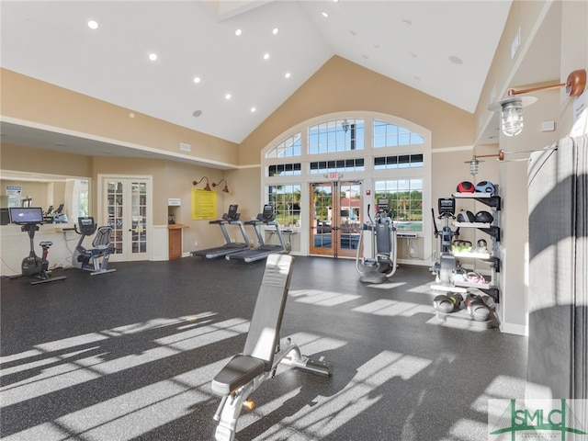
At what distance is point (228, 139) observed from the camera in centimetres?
985

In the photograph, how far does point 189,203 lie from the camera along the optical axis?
957cm

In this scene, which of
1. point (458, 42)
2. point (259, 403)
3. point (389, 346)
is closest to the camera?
point (259, 403)

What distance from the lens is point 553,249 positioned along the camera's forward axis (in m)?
1.34

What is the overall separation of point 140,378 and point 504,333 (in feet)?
12.5

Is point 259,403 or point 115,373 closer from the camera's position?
point 259,403

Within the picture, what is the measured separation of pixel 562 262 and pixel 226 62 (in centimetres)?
741

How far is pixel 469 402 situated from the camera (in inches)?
90.4

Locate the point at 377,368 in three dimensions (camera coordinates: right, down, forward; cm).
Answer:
(74, 132, 278)

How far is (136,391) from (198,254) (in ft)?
22.2

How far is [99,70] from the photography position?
572cm

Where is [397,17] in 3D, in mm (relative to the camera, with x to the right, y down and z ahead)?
(1633, -3200, 4941)

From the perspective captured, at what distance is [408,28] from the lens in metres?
5.04

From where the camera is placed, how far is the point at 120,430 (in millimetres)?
2020

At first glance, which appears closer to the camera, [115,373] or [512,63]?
[115,373]

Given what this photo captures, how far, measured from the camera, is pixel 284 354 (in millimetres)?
2615

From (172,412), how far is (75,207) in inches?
303

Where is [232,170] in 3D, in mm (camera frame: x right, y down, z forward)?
(-2078, -1703, 10641)

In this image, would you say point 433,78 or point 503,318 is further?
point 433,78

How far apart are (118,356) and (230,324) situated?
48.5 inches

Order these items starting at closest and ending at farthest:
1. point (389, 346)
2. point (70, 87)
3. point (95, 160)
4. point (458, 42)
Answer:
point (389, 346), point (458, 42), point (70, 87), point (95, 160)

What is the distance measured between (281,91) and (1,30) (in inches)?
242

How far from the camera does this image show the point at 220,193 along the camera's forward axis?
35.1 feet
